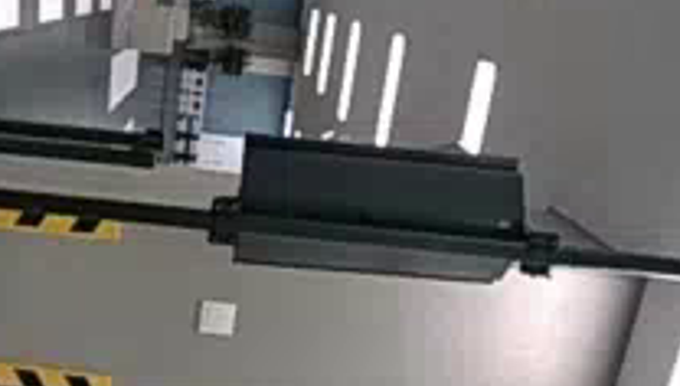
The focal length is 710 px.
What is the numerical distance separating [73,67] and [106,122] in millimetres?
1520

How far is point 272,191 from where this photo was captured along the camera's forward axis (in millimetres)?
1687

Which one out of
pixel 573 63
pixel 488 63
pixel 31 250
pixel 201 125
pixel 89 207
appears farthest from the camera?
pixel 201 125

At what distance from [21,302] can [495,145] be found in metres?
2.788

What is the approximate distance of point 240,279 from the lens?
2.433m

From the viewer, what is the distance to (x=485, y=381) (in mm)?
2680

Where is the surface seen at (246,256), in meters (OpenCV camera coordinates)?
(-0.236, 0.159, 1.750)

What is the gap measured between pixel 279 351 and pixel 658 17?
6.188ft

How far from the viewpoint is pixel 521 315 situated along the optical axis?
263.7 cm

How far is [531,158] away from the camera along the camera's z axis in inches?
146.29

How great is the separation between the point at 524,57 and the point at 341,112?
489.7cm

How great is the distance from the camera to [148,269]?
2.372m

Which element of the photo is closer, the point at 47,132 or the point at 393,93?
the point at 47,132

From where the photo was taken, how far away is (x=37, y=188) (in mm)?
2349

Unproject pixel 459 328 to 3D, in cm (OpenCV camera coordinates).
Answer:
(41.8, 48.8, 261.0)

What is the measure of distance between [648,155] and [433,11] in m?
3.161

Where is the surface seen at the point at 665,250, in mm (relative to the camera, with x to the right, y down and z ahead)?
(1135, 202, 2639)

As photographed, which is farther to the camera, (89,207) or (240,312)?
(240,312)

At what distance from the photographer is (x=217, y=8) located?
10626mm

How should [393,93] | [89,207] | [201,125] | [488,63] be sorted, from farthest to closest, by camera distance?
[201,125], [393,93], [488,63], [89,207]

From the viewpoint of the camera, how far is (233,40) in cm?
1041.0

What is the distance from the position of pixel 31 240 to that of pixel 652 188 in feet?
7.306

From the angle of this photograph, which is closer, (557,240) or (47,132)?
(557,240)
